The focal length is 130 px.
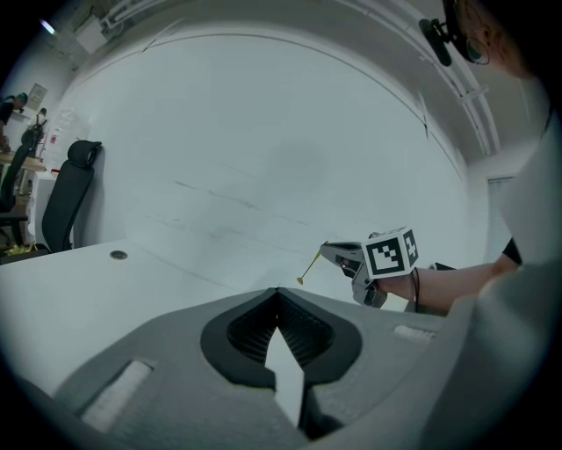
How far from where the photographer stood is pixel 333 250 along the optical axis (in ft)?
0.897

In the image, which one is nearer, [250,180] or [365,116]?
[250,180]

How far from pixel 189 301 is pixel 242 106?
829 mm

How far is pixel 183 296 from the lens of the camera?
0.429 meters

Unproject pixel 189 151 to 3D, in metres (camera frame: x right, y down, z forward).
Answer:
(-0.351, -0.278, 0.414)

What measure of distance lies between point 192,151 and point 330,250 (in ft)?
1.889

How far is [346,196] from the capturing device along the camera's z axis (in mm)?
497

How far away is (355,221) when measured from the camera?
507 mm

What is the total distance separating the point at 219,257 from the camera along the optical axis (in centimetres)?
44.6

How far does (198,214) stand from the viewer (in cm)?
43.2

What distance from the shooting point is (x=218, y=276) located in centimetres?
44.7

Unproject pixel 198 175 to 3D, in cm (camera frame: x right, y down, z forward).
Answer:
(-29.9, -17.8, 42.5)

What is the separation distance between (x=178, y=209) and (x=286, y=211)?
403 millimetres

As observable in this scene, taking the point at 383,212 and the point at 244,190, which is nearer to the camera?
the point at 244,190

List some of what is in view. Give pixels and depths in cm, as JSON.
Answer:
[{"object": "spoon", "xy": [312, 264], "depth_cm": 48.8}]

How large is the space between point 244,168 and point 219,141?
15.2cm

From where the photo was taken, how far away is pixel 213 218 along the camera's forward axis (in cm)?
43.9
